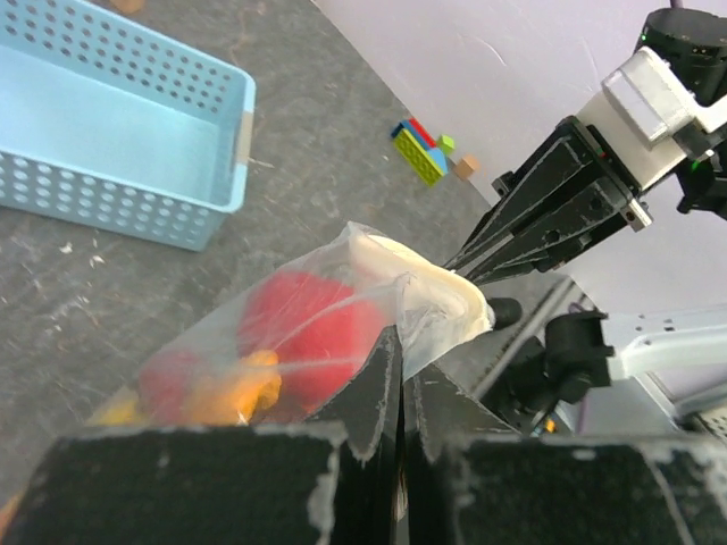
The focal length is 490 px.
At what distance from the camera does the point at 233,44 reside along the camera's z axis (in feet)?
2.35

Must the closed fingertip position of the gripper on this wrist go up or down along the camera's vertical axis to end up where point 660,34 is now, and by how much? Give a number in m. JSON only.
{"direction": "up", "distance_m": 0.157}

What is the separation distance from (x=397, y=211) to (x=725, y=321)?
420mm

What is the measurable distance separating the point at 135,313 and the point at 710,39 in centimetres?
46.8

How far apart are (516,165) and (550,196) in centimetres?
56.7

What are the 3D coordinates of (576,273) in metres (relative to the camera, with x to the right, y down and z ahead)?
(0.375, 0.001, 0.830)

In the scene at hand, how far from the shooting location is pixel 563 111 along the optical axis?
737 mm

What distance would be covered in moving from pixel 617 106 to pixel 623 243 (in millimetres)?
596

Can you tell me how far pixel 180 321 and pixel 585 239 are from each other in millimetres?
353

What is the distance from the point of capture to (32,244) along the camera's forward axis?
0.44m

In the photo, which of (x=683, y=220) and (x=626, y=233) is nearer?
(x=683, y=220)

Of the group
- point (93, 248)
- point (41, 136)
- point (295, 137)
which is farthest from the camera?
point (295, 137)

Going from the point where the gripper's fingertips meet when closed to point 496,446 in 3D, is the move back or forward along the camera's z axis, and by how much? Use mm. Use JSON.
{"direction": "back", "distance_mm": 116}

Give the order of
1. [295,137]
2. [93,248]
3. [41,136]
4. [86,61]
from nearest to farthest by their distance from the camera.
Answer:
[93,248], [41,136], [86,61], [295,137]

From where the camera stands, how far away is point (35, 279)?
0.42 m

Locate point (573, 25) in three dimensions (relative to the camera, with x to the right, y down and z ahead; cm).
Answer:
(30.5, -35.9, 68.4)

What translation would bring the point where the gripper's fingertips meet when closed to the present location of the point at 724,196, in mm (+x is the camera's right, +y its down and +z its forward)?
(234, -71, 163)

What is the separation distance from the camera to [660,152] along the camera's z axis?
24.2cm

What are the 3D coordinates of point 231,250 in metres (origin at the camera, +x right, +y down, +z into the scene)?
(-0.137, -0.023, 0.531)

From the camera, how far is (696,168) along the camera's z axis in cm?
31.9

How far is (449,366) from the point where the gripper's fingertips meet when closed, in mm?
466

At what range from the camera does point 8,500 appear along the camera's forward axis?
0.34 metres

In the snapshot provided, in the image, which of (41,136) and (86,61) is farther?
(86,61)

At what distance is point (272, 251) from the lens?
555mm

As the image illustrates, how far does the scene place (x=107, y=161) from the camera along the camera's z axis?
1.678 feet

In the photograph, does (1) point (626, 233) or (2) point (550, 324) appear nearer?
(2) point (550, 324)

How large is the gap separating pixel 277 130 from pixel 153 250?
0.26 m
